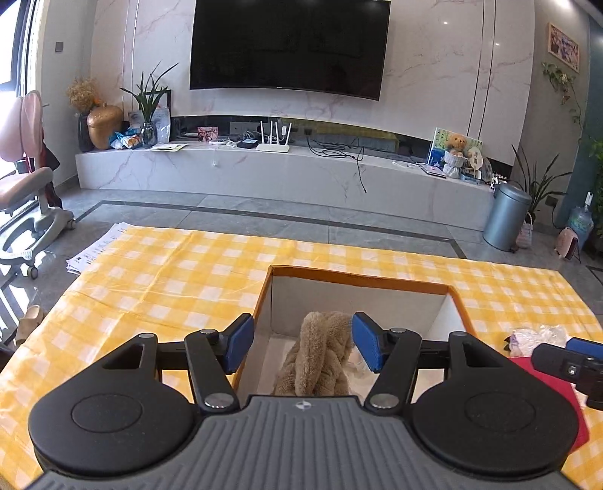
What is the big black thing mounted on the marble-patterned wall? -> A television
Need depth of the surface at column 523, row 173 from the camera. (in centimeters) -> ~154 centimeters.
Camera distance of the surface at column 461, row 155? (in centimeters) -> ~150 centimeters.
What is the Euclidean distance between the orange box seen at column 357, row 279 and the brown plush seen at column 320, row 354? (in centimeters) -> ~12 centimeters.
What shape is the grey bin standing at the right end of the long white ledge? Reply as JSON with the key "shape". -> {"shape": "cylinder"}
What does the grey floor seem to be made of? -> Glossy tiles
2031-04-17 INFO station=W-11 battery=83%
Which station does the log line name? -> The log line names station W-11.
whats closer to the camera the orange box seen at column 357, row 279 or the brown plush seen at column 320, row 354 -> The brown plush.
